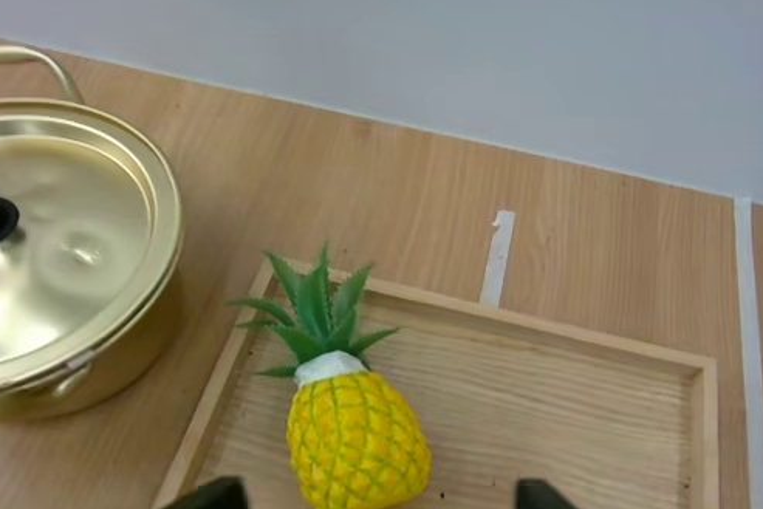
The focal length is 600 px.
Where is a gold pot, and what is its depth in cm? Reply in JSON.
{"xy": [47, 260], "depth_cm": 26.9}
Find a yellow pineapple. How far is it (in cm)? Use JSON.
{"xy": [347, 423], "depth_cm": 25.4}
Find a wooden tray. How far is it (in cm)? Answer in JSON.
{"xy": [602, 429], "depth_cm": 32.6}
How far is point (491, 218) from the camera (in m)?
0.398
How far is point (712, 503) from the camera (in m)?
0.295
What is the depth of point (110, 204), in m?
0.291
